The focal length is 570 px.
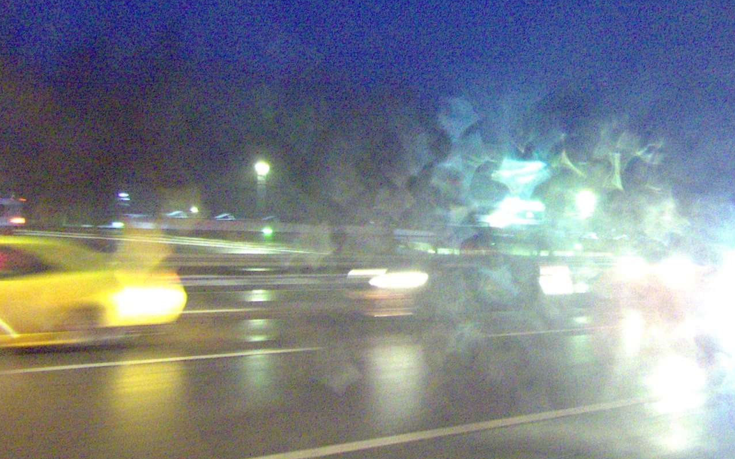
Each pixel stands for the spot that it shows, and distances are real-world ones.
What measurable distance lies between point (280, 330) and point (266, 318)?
112 centimetres

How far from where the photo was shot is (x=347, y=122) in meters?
32.9

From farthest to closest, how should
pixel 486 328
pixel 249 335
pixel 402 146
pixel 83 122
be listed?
pixel 402 146
pixel 83 122
pixel 486 328
pixel 249 335

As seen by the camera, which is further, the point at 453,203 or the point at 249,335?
the point at 453,203

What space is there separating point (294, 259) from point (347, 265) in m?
1.67

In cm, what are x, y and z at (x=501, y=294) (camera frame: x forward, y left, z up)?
(966, -232, -107)

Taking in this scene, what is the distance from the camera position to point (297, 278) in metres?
14.8

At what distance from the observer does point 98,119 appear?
25.6 metres

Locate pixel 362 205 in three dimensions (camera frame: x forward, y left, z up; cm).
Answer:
(3205, 25, 129)

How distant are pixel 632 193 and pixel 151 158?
35.9m

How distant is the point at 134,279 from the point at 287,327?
2283 mm

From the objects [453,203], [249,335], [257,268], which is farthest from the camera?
[453,203]

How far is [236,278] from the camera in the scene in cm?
1418

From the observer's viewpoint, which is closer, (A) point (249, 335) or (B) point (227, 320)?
(A) point (249, 335)

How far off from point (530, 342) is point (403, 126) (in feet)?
135

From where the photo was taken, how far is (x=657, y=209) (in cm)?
4321

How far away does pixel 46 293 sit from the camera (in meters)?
6.60

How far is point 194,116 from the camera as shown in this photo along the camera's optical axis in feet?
150

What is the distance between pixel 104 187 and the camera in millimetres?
25791

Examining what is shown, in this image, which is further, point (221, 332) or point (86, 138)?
point (86, 138)

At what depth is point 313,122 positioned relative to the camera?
29652mm

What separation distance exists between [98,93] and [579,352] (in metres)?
24.5

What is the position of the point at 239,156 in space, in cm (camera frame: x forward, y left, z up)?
(3048, 676, 372)
